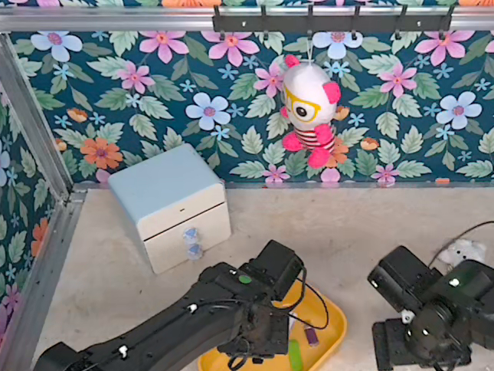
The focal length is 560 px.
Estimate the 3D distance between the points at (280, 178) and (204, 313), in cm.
70.2
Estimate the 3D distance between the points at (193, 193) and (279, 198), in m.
0.260
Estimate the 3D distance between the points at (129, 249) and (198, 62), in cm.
38.8
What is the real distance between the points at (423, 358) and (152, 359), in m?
0.380
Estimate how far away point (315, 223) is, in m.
1.174
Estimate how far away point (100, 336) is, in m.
1.014
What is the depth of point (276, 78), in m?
1.068
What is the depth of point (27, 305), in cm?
109.3
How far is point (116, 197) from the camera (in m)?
1.017
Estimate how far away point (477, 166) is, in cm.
123.5
